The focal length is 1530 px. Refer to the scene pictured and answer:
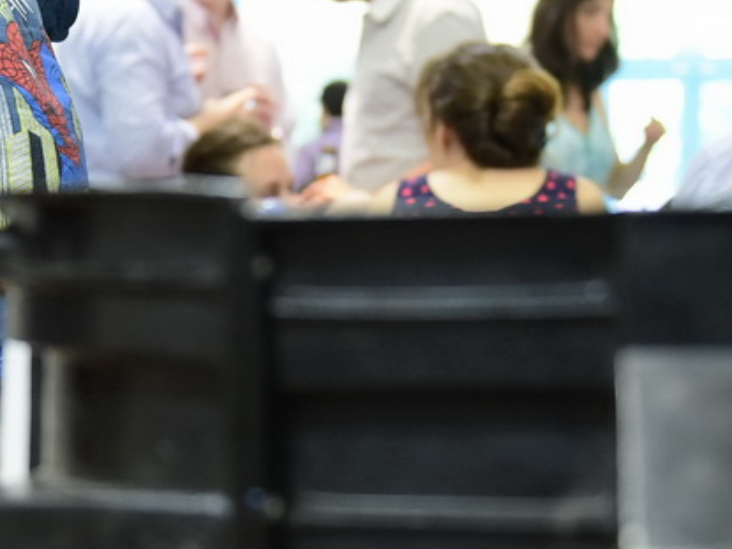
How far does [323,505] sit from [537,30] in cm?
315

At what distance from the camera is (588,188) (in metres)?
2.71

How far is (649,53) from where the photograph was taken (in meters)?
9.58

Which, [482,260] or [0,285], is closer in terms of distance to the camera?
[482,260]

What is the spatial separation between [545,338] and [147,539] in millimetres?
167

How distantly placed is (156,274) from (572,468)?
167 millimetres

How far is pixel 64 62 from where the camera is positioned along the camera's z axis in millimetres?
2981

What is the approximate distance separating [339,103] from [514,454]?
5.25 metres

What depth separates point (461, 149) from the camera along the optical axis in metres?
2.60

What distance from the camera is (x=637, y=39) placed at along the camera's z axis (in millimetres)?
9565

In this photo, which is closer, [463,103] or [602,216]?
[602,216]

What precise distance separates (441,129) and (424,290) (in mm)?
2076

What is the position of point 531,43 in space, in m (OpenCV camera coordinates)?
(0.40, -0.55, 3.64)

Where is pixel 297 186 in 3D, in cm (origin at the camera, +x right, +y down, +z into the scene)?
(-22, -28, 480)

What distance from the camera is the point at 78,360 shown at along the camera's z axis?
24.1 inches

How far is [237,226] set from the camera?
55 centimetres

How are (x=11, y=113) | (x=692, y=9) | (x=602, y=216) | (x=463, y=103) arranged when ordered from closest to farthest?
(x=602, y=216), (x=11, y=113), (x=463, y=103), (x=692, y=9)

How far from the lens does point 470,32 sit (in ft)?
10.5

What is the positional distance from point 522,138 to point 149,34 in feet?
2.75

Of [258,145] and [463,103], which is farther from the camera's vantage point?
[258,145]

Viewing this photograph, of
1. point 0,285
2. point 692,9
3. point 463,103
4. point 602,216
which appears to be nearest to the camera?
point 602,216

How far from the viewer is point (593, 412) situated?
56cm

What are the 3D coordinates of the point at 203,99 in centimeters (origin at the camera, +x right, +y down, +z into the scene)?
(-43, -47, 405)
